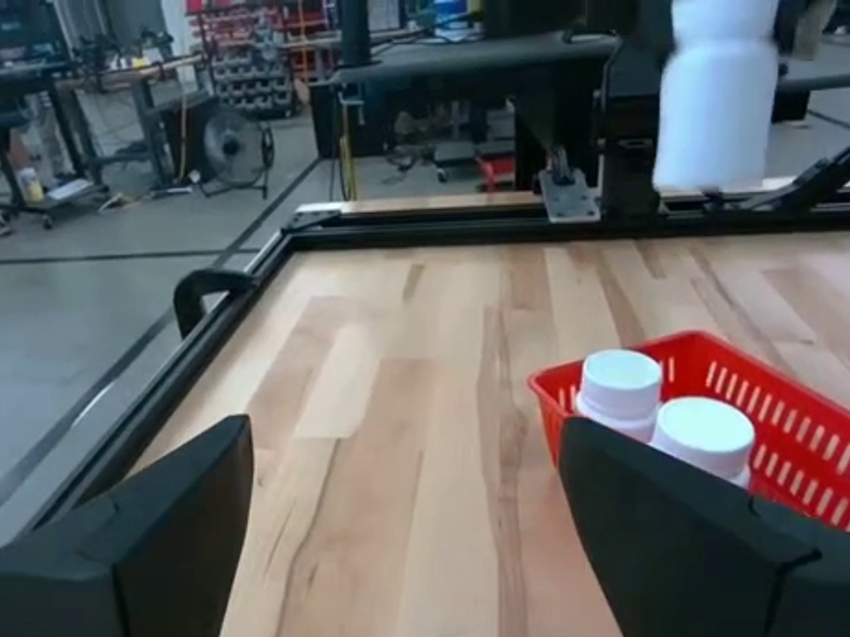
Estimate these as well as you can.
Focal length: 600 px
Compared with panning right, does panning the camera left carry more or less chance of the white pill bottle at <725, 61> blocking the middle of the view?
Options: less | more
less
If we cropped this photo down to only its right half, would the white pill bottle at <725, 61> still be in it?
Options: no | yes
yes
